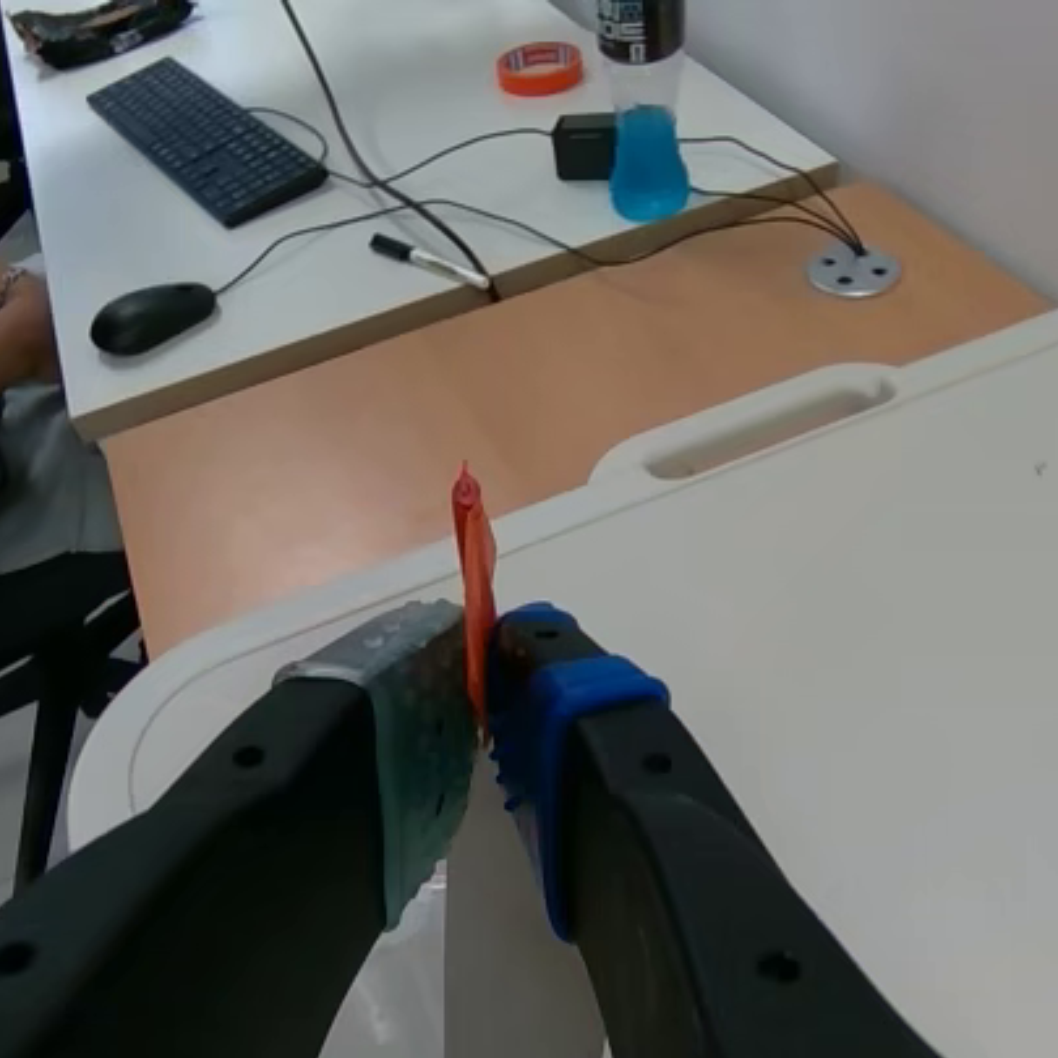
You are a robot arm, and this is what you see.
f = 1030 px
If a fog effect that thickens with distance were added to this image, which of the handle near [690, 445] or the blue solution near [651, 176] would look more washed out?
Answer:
The blue solution
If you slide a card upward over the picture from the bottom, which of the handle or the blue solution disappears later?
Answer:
The blue solution
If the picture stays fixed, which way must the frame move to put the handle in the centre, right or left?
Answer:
Right
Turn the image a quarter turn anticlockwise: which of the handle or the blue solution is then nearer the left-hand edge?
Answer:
The blue solution
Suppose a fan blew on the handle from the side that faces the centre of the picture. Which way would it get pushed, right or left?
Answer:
Right
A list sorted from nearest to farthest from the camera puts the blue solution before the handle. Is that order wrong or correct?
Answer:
Wrong
